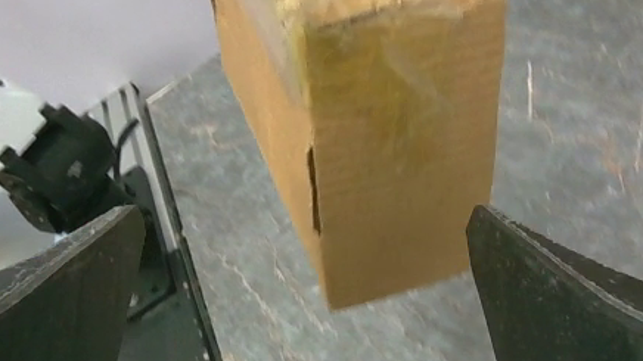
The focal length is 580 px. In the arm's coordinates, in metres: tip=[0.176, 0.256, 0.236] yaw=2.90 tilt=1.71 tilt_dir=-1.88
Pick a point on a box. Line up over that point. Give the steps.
Box: at (363, 43)
Going straight down, the gripper lands at: (323, 245)
Gap right in the picture ≈ 0.031 m
Gap up in the picture ≈ 0.011 m
Picture right, in the arm's axes = (cos(yaw), sin(yaw)) = (cos(2.90), sin(2.90)) = (-0.971, 0.239)
Picture up, in the arm's axes = (-sin(yaw), cos(yaw)) = (-0.239, -0.971)
Move = gap right × picture right + gap up × picture up = 0.031 × (-0.971, 0.239) + 0.011 × (-0.239, -0.971) = (-0.033, -0.003) m
New position = tip + move = (0.176, 0.256) + (-0.033, -0.003) = (0.143, 0.253) m
Length of the move = √((-0.033)² + (-0.003)²) = 0.033 m
Lined up to begin with (within 0.02 m)? 0.033 ≥ 0.02, so no
